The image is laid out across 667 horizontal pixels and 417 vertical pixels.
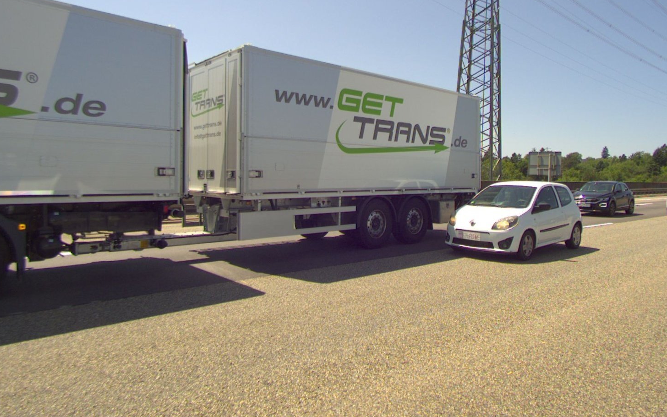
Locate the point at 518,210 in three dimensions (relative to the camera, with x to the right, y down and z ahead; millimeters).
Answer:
(3525, 25, 8674)

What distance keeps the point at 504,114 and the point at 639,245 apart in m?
66.7

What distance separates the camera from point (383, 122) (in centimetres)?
966

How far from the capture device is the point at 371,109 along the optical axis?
9.40 m

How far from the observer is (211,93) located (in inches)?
327

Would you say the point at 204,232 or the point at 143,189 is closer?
the point at 143,189

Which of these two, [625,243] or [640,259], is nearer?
[640,259]

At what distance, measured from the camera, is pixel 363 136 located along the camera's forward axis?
9.28m

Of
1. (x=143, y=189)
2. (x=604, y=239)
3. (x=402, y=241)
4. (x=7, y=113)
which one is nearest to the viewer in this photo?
(x=7, y=113)

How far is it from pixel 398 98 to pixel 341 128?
1.88m

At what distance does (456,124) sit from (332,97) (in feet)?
13.5

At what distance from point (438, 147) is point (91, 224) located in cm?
762

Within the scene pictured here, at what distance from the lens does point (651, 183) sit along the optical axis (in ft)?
166

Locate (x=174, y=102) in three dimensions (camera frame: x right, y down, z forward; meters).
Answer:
(-2.37, -1.52, 6.70)

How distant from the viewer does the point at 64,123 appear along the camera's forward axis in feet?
19.4

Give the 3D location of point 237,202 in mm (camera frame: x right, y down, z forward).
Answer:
(-1717, -113, 8204)

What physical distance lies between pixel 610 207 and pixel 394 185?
14238 mm

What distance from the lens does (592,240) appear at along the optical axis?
11425 millimetres

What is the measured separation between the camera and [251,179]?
7.61 meters

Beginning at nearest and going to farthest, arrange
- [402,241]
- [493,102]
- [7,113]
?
[7,113] → [402,241] → [493,102]

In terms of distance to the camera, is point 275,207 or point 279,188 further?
point 275,207

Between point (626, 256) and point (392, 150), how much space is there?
502cm

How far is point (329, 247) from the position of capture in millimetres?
9832
